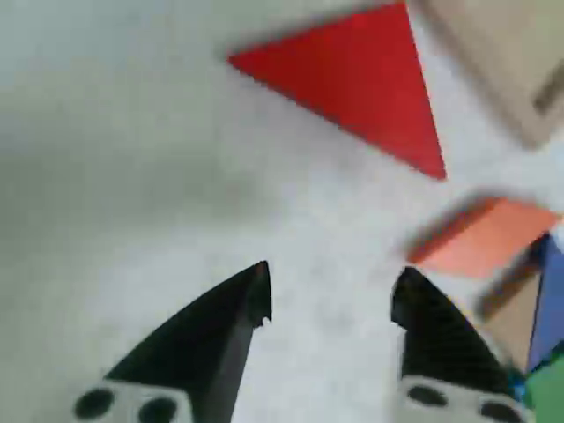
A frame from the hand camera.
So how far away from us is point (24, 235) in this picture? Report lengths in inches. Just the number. 5
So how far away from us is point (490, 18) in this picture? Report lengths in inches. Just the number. 6
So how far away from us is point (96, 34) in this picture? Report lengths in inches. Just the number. 5
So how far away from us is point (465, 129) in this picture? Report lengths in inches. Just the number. 6
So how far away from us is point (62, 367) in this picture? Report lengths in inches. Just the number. 6
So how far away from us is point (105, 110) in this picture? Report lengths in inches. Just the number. 5
